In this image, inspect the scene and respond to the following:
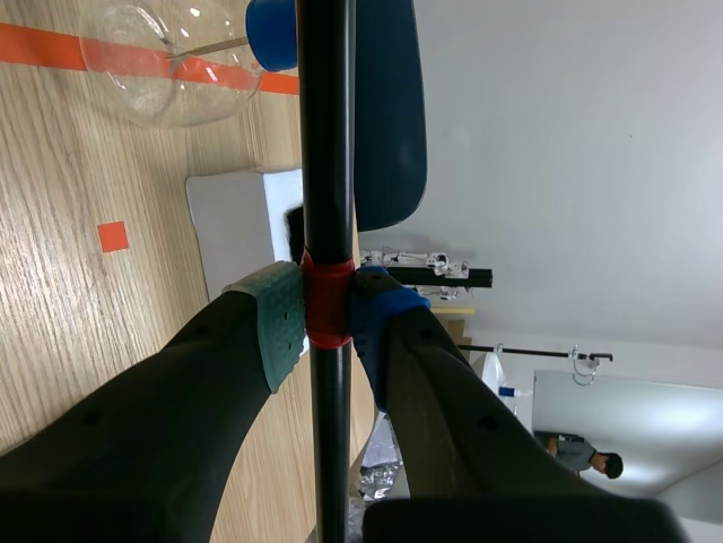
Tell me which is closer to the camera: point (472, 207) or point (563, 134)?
point (563, 134)

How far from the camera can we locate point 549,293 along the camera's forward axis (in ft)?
7.25

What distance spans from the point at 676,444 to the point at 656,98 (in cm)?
222.2

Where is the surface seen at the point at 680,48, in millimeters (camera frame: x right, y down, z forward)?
(1045, -740, 1460)

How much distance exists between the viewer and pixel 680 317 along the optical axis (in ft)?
6.84

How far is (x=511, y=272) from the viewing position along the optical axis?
2193mm

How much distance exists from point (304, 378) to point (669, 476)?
3.39m

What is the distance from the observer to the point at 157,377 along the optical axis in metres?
0.07

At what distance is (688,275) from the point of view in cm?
194.3

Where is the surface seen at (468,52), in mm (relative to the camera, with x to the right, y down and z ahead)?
(371, -808, 1638)

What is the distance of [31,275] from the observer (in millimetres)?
251

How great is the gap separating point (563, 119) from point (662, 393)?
1.78 m

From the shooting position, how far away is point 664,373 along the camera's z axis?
7.620ft

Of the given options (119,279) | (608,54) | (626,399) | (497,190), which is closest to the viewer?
(119,279)

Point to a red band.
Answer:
(329,299)

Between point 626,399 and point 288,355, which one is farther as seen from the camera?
point 626,399

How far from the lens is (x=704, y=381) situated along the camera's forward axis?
2.27 metres

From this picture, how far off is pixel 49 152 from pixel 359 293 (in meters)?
0.25
